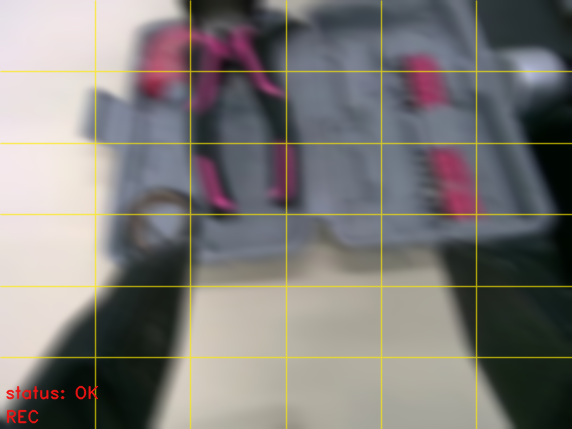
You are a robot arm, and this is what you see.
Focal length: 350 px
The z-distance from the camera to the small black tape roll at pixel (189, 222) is 20.2 centimetres.
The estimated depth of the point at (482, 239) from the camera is 18.3 centimetres.
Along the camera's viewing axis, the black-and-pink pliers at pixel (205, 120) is 17.3 centimetres out.
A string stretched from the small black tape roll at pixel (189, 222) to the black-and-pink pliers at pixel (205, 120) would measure 6.1 centimetres.
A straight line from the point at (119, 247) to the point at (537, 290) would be 20.0 centimetres long.
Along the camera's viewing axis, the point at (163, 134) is 24.1 centimetres out.
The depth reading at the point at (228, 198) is 16.8 centimetres.
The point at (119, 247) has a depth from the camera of 20.3 centimetres.
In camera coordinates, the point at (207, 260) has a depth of 18.9 centimetres.
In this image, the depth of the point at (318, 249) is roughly 20.5 centimetres.
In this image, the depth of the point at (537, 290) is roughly 6.4 centimetres.
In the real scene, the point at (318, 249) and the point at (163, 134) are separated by 13.3 centimetres, point to point.
